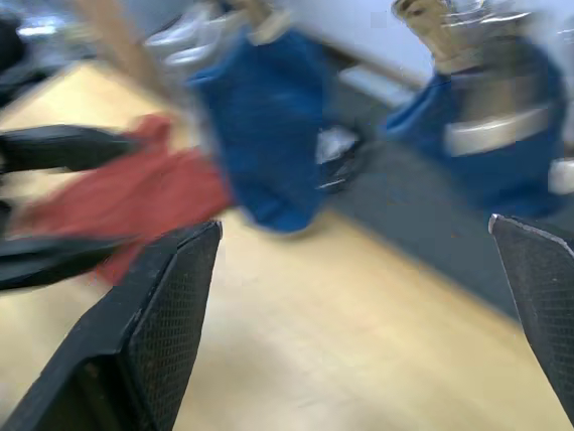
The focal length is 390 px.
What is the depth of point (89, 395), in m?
0.06
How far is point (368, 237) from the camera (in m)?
0.37
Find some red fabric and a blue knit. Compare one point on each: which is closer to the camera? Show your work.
Red fabric: pixel (153, 191), depth ≈ 42.7 cm
Blue knit: pixel (245, 86), depth ≈ 26.6 cm
Comparison: 26.6 < 42.7
Answer: blue knit
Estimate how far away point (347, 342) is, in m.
0.31
